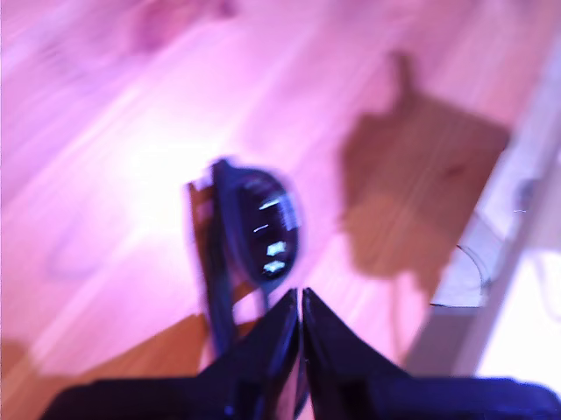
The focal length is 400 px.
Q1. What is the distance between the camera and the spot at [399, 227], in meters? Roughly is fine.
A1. Roughly 0.26 m.

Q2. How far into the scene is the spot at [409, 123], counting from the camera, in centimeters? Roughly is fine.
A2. About 27 cm.

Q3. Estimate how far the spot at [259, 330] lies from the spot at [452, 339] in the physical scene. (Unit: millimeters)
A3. Around 230 mm, point to point.

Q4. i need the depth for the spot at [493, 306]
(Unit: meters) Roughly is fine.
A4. That's 0.29 m.

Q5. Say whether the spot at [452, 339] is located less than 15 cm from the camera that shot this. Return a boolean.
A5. false

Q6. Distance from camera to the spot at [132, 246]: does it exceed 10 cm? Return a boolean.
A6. true

